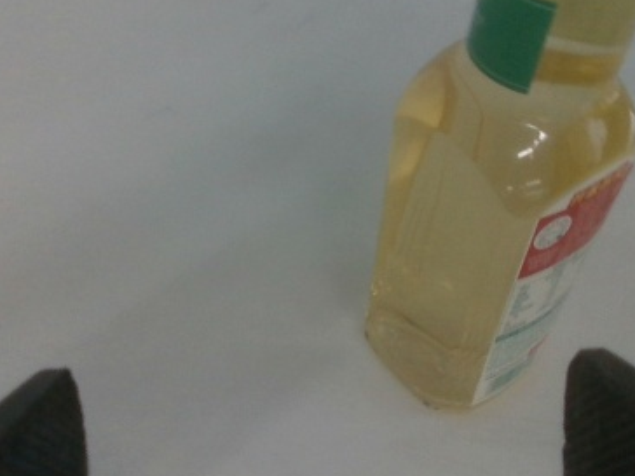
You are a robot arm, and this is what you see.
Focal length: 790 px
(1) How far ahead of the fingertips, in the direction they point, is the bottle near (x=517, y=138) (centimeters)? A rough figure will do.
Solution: 10
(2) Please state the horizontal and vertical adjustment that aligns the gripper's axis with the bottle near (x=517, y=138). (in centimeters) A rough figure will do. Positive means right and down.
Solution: 5, -2
